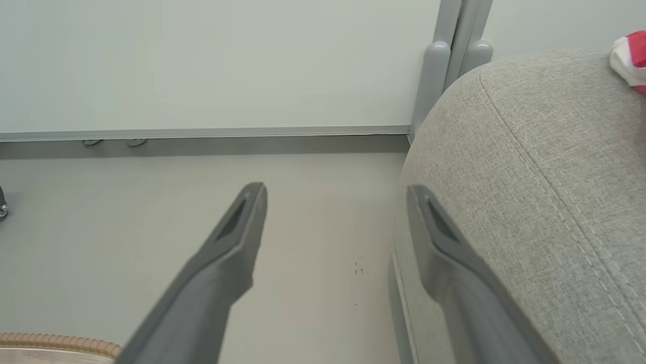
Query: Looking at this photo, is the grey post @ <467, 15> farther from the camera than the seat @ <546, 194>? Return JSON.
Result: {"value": true}
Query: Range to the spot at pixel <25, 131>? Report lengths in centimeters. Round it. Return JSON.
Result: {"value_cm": 67}
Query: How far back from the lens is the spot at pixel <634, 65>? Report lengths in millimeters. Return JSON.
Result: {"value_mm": 215}
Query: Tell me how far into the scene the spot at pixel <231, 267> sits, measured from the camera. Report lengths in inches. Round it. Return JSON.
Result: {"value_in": 3}
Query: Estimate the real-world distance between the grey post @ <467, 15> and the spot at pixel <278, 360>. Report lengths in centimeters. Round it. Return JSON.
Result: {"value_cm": 58}
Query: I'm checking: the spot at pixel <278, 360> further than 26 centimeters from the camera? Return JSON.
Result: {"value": true}
